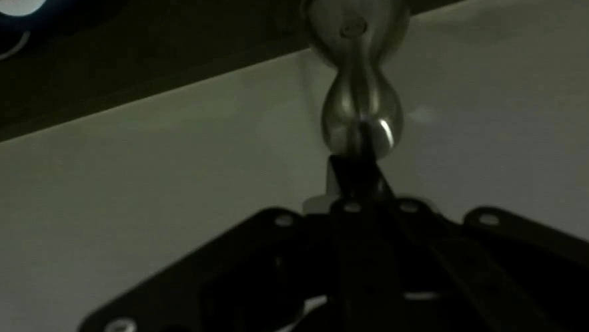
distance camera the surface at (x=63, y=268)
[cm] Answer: 36.4 centimeters
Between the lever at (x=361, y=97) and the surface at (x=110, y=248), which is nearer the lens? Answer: the lever at (x=361, y=97)
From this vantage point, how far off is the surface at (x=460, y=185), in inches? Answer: 12.1 inches
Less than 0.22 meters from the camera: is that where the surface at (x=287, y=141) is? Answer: nope
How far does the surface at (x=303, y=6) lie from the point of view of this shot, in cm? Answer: 22.8 centimeters
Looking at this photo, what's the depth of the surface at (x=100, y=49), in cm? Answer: 37.6 centimeters
